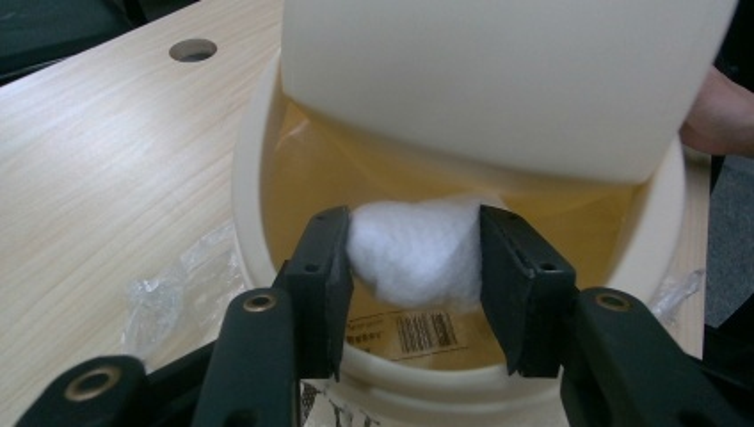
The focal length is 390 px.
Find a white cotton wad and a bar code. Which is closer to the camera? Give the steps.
White cotton wad: pixel (415, 251), depth ≈ 9.4 cm
Bar code: pixel (425, 328), depth ≈ 24.1 cm
Compare the depths: 9.4 < 24.1
Closer to the camera: white cotton wad
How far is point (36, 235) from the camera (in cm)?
26.5
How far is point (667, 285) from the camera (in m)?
0.258
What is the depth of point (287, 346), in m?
0.059
